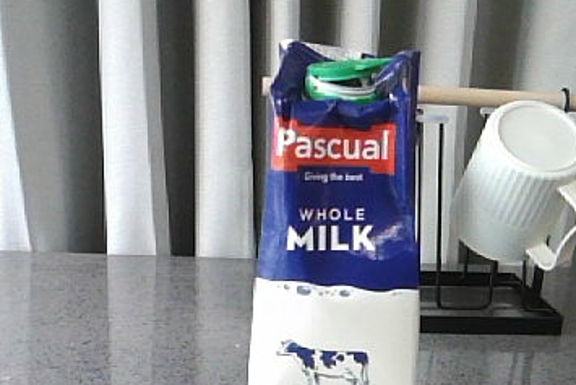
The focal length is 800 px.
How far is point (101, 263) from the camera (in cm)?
70.8
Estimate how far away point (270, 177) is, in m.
0.31
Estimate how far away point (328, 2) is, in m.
0.74
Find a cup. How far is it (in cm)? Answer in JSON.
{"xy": [518, 186], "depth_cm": 54.5}
